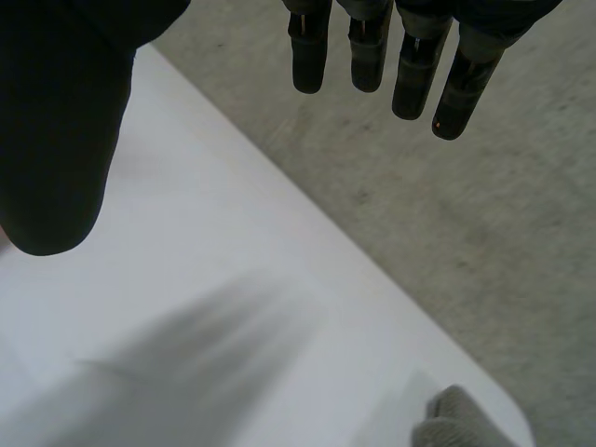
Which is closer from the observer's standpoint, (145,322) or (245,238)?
(145,322)

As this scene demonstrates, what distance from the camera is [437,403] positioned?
42.9 centimetres

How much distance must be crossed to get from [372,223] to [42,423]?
55.7 cm

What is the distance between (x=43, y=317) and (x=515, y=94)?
2.068 ft

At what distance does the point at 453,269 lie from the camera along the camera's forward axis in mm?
617

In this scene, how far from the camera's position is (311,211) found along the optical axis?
65.6 centimetres

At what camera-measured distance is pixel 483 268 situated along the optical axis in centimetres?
59.6

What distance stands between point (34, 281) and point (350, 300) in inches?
14.25

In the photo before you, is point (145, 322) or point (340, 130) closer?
point (145, 322)

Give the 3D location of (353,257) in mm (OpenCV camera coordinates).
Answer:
(99, 63, 623)

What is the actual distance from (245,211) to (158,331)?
24.0 centimetres

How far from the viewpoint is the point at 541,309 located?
57.0cm

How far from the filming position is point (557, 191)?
53.9 centimetres

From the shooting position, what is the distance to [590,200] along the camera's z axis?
0.524m

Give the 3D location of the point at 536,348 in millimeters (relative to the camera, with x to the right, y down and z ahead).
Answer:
(387, 205, 581)

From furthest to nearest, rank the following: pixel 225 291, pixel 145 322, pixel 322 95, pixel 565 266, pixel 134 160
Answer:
pixel 322 95 > pixel 565 266 > pixel 134 160 > pixel 225 291 > pixel 145 322

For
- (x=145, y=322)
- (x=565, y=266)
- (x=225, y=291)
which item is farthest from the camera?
(x=565, y=266)

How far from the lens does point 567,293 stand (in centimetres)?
55.3

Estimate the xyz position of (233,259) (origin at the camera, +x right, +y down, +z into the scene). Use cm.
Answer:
(-6.6, 4.1, 39.3)

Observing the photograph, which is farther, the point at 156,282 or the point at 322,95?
the point at 322,95

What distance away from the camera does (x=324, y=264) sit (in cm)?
52.6

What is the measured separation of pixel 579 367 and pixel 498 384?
12.0 centimetres

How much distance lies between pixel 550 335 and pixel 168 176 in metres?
0.614
